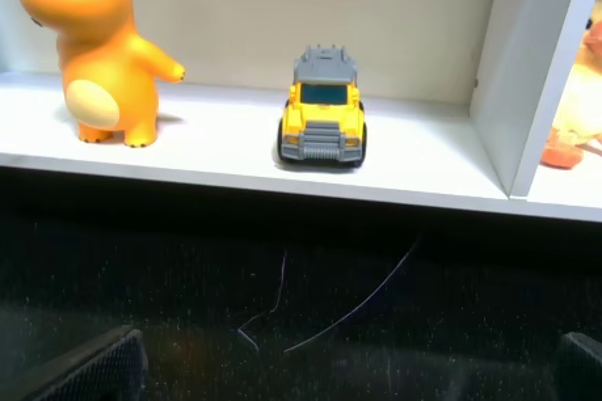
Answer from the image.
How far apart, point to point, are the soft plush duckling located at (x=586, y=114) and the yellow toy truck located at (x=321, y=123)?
21 centimetres.
